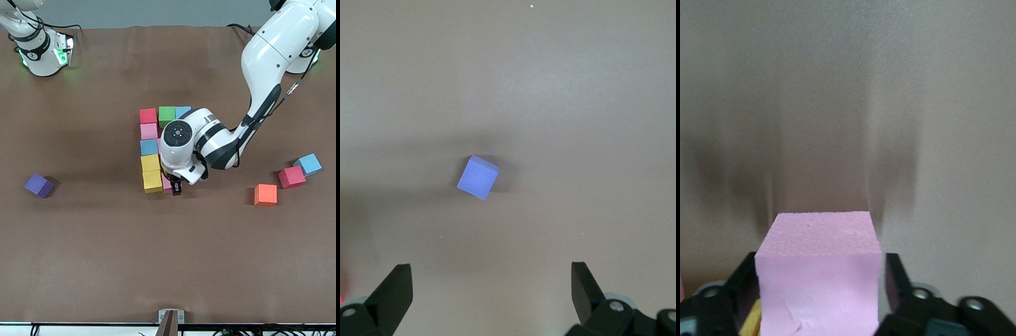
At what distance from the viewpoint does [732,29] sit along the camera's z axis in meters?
0.156

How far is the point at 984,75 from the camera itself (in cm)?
16.6

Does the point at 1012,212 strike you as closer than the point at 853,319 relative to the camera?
No

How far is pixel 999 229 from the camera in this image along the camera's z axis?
0.605ft

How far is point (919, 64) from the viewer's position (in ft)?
0.537

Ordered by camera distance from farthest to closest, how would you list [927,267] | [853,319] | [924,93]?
[927,267]
[924,93]
[853,319]

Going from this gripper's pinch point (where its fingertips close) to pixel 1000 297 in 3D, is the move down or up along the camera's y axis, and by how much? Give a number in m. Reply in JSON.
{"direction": "down", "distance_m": 0.028}

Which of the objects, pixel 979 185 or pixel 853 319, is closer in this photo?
pixel 853 319

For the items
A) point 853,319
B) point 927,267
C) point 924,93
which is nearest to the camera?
point 853,319

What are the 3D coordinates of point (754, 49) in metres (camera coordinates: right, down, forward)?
(-0.055, -0.070, 0.159)

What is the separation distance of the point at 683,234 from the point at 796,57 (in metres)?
0.138

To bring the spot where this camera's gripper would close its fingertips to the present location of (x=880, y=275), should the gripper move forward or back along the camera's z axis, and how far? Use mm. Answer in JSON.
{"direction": "forward", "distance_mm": 19}

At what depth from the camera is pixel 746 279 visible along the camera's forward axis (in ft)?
0.418

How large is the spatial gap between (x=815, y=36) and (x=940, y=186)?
121mm

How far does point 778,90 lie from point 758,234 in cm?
9.5

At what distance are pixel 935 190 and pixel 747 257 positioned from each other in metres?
0.121

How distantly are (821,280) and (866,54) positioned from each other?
0.127 metres

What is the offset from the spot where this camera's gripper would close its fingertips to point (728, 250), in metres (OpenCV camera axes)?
(-0.066, -0.008, 0.017)

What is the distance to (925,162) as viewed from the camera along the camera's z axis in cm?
17.5

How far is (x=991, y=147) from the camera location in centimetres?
17.4

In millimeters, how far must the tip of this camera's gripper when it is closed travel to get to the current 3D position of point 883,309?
63

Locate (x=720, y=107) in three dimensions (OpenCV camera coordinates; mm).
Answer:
(-78, -37, 164)

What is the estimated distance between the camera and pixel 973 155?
0.174 metres

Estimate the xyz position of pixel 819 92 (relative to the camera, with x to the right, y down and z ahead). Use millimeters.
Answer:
(-17, -46, 165)

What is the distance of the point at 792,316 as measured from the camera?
12.0 centimetres

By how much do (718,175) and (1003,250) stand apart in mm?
198

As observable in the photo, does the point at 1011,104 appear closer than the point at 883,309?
Yes
